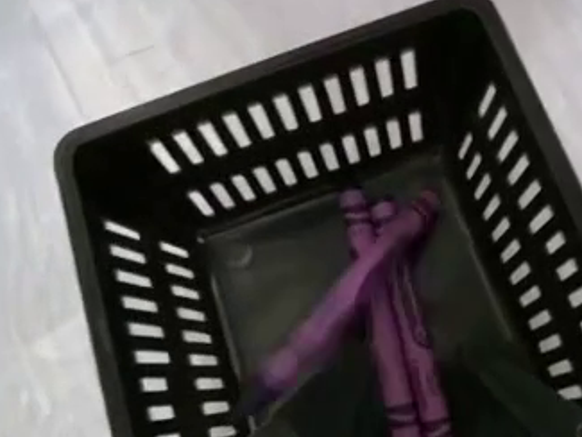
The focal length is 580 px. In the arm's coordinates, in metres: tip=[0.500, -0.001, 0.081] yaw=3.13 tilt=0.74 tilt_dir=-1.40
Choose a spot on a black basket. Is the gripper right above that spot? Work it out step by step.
Black basket: at (373, 283)
Spot straight below the gripper: (429, 414)
Offset right in the image ≈ -0.014 m
Offset up in the image ≈ 0.037 m
Image right, in the arm's axes = (cos(yaw), sin(yaw)) = (cos(3.13), sin(3.13)) = (-1.000, 0.012)
Image up, in the arm's axes = (-sin(yaw), cos(yaw)) = (-0.012, -1.000)
Move = offset right × image right + offset up × image up = -0.014 × (-1.000, 0.012) + 0.037 × (-0.012, -1.000) = (0.014, -0.037) m
Target = tip + move = (0.500, -0.001) + (0.014, -0.037) = (0.514, -0.038) m
Length of the move = √(0.014² + (-0.037)²) = 0.040 m
Lined up (within 0.02 m)? 0.040 ≥ 0.02, so no
